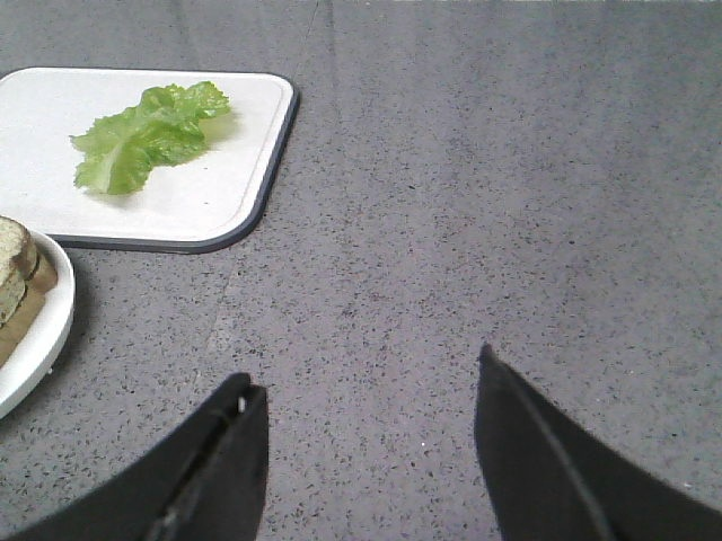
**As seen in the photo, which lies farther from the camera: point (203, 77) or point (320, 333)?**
point (203, 77)

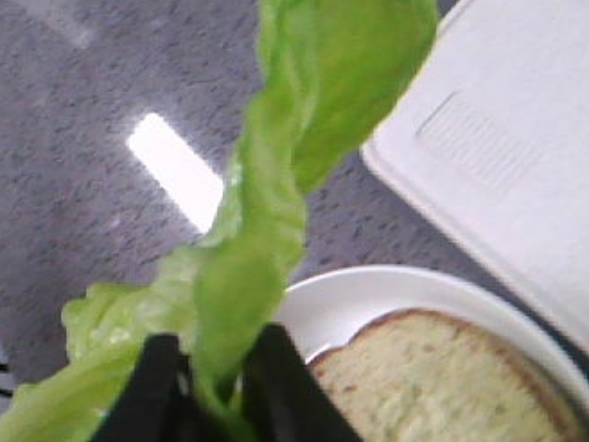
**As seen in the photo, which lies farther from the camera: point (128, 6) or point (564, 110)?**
point (128, 6)

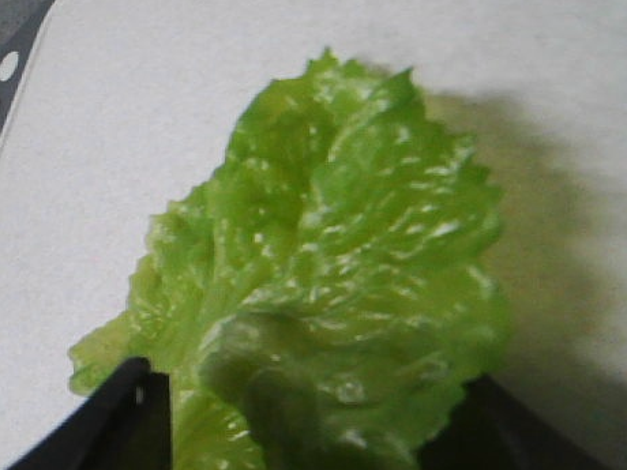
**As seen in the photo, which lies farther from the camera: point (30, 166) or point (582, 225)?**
point (30, 166)

